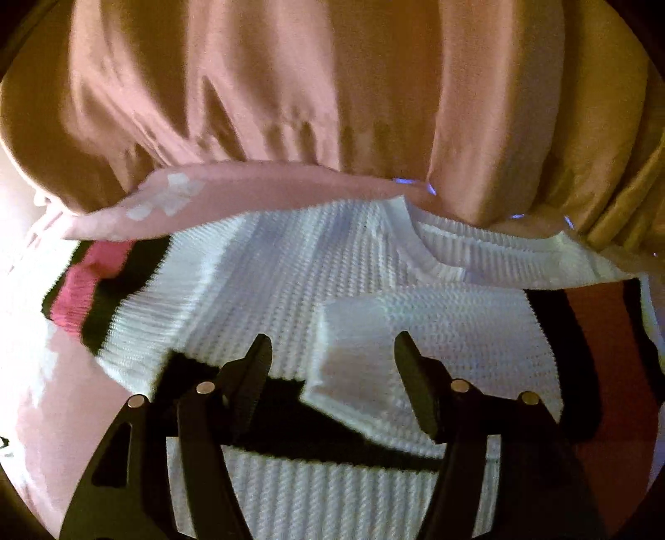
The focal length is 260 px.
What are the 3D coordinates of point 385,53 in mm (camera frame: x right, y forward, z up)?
(50, 166, 196)

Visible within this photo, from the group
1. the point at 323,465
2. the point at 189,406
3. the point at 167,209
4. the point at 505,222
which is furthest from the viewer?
the point at 167,209

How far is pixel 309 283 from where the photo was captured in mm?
180

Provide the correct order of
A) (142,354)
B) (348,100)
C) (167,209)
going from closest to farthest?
(142,354) → (348,100) → (167,209)

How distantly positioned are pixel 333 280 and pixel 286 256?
42mm

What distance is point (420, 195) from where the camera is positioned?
26.3 centimetres

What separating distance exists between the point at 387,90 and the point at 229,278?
0.222 m

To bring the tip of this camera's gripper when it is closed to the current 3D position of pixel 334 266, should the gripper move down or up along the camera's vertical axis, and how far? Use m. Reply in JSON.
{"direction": "up", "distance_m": 0.037}

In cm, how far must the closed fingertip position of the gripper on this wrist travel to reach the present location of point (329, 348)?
2.0

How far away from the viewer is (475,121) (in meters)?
0.174

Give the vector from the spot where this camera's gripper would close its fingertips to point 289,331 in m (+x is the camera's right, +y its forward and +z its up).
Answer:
(-0.025, 0.025, -0.003)

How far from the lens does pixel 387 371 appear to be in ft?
0.448

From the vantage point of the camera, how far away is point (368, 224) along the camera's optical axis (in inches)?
8.54

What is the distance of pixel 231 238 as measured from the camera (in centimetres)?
20.3

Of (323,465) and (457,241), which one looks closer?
(323,465)

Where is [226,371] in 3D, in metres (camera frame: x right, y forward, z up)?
(-0.038, 0.084, -0.037)

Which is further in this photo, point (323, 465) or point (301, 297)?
point (301, 297)

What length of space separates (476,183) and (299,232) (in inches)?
6.82

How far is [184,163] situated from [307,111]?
0.687 ft

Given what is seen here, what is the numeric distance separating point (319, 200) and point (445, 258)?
0.138m

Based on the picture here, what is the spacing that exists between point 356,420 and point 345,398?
1.4 cm

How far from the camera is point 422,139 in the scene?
0.243 metres

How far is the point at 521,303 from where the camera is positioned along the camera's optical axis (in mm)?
158

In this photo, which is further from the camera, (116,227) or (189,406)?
(116,227)

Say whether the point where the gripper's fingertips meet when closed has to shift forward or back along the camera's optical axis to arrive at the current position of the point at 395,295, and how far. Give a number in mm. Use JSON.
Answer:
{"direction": "forward", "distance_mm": 37}

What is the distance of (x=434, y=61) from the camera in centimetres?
16.9

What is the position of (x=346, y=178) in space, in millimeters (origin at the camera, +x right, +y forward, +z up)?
(18, 282, 105)
